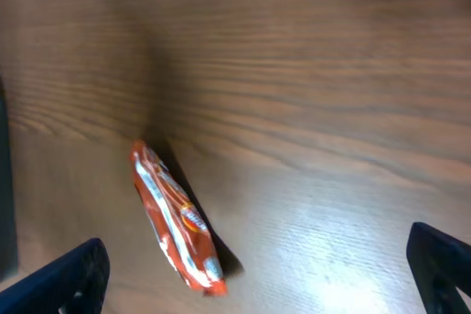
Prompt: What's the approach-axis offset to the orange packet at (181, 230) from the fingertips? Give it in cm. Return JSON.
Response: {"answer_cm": 15.6}

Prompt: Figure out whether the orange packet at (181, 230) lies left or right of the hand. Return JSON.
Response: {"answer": "left"}

